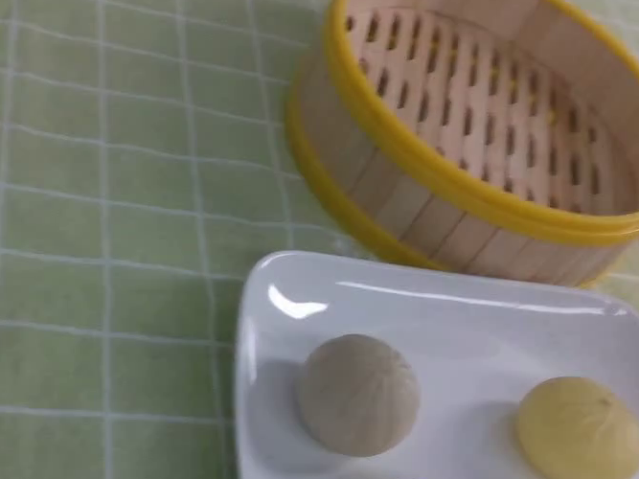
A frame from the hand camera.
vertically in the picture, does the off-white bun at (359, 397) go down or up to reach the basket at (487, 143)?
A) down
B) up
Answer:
B)
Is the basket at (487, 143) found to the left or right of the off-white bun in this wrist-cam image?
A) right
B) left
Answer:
A)
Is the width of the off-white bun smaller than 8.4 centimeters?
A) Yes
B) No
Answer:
A)
